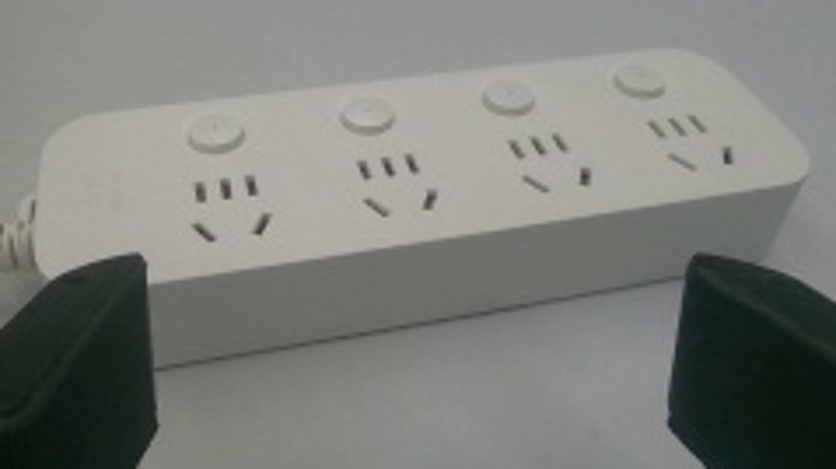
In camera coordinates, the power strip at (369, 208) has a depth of 19 cm.
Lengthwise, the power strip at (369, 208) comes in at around 20 cm.
